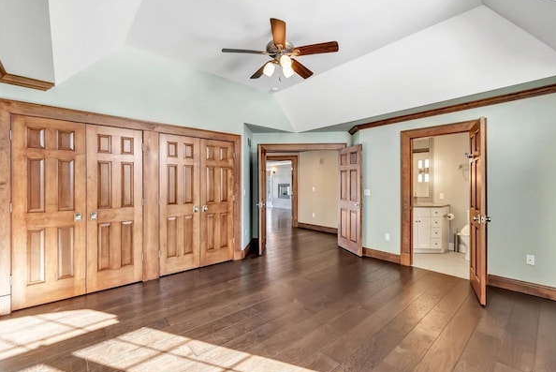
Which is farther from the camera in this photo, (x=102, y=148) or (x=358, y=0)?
(x=102, y=148)

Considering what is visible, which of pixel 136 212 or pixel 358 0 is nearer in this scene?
pixel 358 0

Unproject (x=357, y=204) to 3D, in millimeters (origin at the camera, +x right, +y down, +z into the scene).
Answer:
(1463, 349, 4686)

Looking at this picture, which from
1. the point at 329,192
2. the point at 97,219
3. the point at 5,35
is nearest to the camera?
the point at 5,35

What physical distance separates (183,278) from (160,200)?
44.9 inches

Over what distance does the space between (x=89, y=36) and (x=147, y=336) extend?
2.73m

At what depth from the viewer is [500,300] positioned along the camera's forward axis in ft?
9.30

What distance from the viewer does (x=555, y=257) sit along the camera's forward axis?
285cm

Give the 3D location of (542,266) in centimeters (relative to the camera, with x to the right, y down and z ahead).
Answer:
(310, 95, 292)

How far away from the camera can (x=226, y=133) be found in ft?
13.8

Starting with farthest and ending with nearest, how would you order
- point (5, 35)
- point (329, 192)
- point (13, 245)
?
point (329, 192), point (13, 245), point (5, 35)

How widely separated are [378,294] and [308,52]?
2778 mm

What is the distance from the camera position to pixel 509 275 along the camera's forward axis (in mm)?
3147

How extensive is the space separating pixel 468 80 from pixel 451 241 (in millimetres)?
3303

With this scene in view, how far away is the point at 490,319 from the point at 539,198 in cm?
163

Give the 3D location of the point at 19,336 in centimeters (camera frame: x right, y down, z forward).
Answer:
(-222, 129, 222)

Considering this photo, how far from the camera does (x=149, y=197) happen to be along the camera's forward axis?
11.4 feet

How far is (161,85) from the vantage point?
3.34m

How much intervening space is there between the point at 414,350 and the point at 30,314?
360 centimetres

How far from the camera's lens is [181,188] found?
3785 millimetres

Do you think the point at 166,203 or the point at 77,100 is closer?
the point at 77,100

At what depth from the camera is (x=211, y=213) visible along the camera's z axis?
4.13 metres

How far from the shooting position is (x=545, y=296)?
2.88m
